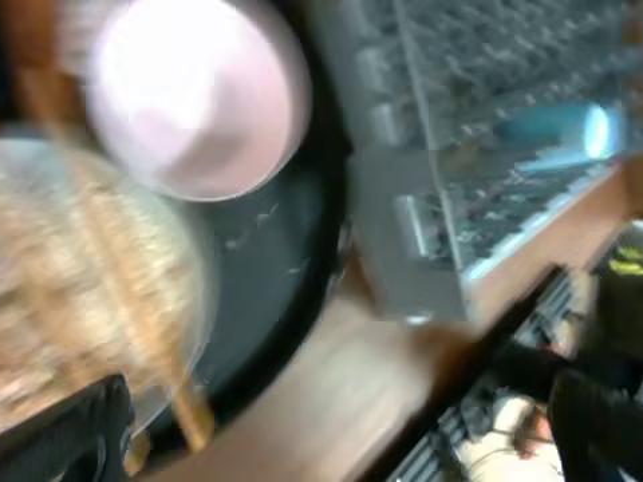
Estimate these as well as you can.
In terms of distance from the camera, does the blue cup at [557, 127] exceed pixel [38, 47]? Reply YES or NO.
YES.
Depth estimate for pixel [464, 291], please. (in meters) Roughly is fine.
0.34 m, roughly.
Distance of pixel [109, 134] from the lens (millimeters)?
Looks like 270 mm.
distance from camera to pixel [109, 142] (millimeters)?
Maybe 270 mm.
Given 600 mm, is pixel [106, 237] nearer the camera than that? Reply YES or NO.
YES.
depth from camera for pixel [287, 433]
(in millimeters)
Pixel [287, 433] sits about 366 mm away.
